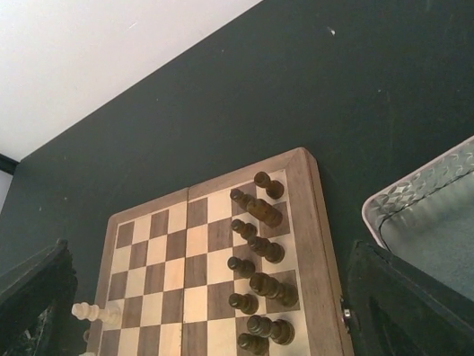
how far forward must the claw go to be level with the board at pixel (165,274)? approximately 20 centimeters
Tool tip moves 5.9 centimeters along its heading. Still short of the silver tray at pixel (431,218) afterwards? yes
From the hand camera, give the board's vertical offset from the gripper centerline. down 21 centimeters
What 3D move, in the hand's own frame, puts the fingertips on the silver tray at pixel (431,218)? right 17 centimeters, down 9 centimeters and forward 14 centimeters
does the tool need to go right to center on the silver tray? yes
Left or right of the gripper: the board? left
